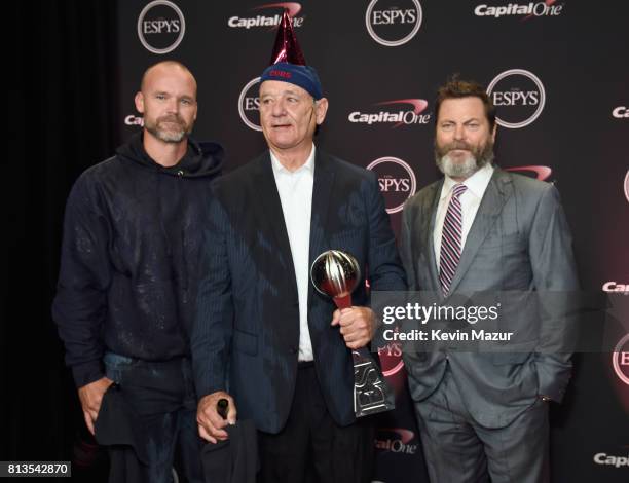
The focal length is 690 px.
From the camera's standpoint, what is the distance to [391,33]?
3686 mm

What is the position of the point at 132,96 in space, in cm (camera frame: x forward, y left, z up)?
(405, 106, 85)

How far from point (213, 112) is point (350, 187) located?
1.82m

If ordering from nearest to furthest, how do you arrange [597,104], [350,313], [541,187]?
1. [350,313]
2. [541,187]
3. [597,104]

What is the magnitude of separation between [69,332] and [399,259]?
51.4 inches

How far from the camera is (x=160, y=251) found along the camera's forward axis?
266cm

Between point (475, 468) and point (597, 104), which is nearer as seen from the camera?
point (475, 468)

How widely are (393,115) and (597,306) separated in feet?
4.63

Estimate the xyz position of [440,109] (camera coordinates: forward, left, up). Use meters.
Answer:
(2.77, -0.50, 0.53)

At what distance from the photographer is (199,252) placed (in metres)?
2.68

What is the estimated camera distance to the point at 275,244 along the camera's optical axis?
2.25m

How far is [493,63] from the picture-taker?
3553mm

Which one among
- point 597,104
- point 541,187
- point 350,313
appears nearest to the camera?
point 350,313

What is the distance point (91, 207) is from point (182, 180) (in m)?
0.36

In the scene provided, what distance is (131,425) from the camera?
105 inches

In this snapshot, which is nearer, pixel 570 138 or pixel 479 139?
pixel 479 139

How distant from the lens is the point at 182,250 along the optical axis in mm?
2693

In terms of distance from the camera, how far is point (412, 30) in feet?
12.0

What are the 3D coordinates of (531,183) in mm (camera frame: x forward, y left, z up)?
(2602, -814, 217)

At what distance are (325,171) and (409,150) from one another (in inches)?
57.1

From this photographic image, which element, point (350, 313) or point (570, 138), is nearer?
point (350, 313)

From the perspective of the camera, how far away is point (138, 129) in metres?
4.03

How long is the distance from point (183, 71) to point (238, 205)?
81cm
